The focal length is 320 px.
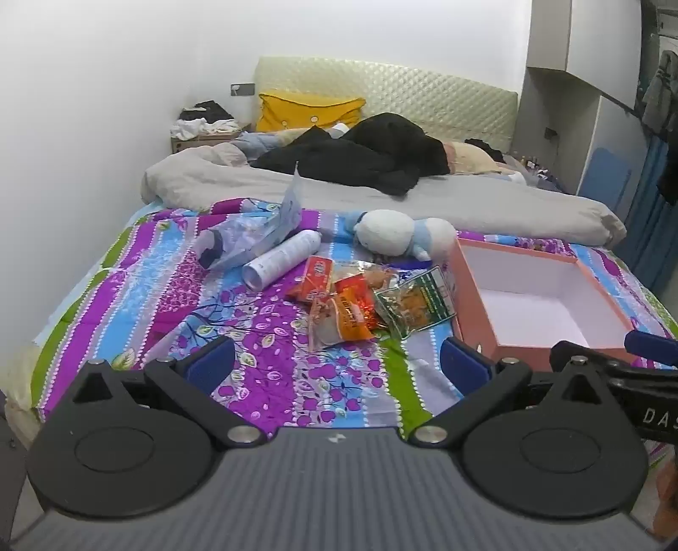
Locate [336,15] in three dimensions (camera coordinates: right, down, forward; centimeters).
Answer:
(-1.3, -166.6, 162.2)

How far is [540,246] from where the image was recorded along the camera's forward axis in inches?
31.96

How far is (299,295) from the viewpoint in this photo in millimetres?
564

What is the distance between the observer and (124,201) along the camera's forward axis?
4.221 feet

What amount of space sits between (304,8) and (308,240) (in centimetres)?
189.5

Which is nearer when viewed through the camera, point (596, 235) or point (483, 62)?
point (596, 235)

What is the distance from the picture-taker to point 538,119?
186.9 cm

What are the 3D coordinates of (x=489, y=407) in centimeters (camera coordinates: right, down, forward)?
(3.8, 3.6, 6.9)

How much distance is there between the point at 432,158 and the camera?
1.09 metres

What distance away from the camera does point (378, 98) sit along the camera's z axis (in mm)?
1865

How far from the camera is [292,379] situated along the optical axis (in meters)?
0.44

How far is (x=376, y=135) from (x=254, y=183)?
487 mm

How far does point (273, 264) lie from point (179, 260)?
233 millimetres

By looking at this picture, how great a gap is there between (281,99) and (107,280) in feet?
5.30

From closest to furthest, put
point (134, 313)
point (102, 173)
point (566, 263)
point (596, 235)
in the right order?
1. point (134, 313)
2. point (566, 263)
3. point (596, 235)
4. point (102, 173)

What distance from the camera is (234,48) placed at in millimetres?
1727

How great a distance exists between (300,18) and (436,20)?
3.027ft

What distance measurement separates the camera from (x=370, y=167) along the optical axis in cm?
99.0

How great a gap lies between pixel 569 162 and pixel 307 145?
198.3 cm

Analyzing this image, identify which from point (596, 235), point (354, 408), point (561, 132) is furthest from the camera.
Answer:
point (561, 132)

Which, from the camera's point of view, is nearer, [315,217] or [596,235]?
[315,217]

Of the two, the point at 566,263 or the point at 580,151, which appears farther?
the point at 580,151

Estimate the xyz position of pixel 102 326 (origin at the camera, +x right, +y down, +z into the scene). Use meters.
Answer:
(-0.434, 0.111, 0.457)
